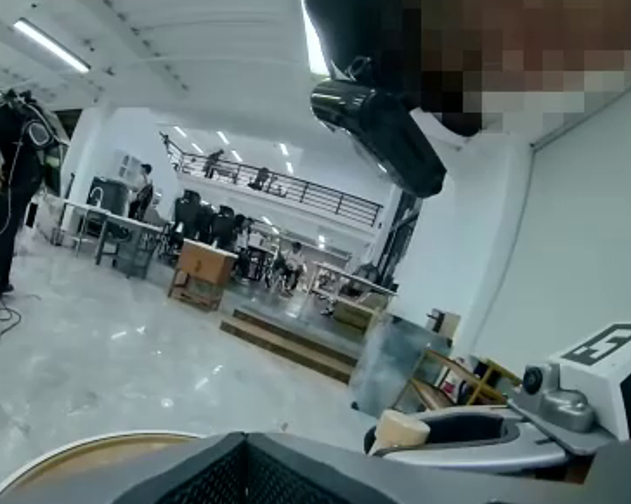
Query: Quick check: how far is pixel 425,331 from pixel 84,465? [feet]
Result: Between pixel 425,331 and pixel 84,465, the distance is 6.7 ft.
Query: How far back from the lens is pixel 444,205? [feet]
Result: Judging by eye, pixel 444,205 is 11.0 ft from the camera.
Query: I need the actual distance from pixel 444,205 to pixel 59,276, not the on-screen one. [feet]
Result: In the real scene, pixel 444,205 and pixel 59,276 are separated by 14.6 ft, point to point.
Query: Estimate depth: pixel 425,331. [feet]
Result: The distance from the camera to pixel 425,331 is 6.2 ft.
Query: please estimate depth for pixel 59,276
[feet]
Result: Pixel 59,276 has a depth from the camera of 6.0 ft.
Query: What's the z-distance of pixel 215,314 from the camera? [feet]
Result: In this image, the depth of pixel 215,314 is roughly 9.3 ft.
Query: Can you tell how far pixel 271,113 is from the camera? [feet]
Result: The distance between the lens and pixel 271,113 is 10.7 ft.
